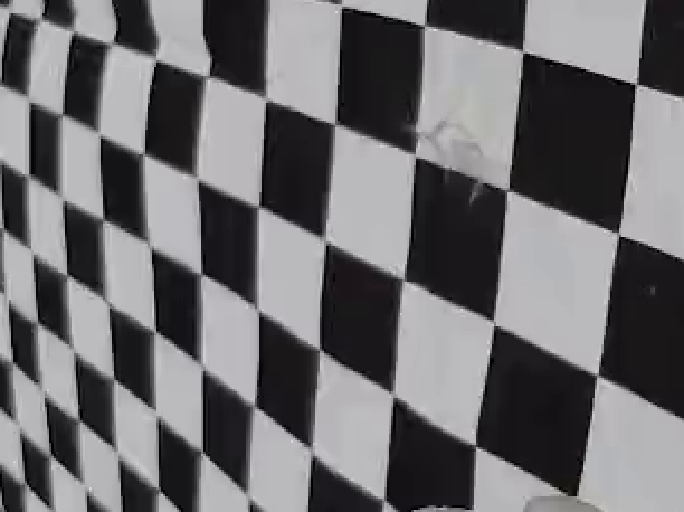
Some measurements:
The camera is 4.8 in above the table.
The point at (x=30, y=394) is 0.0 in above the table.
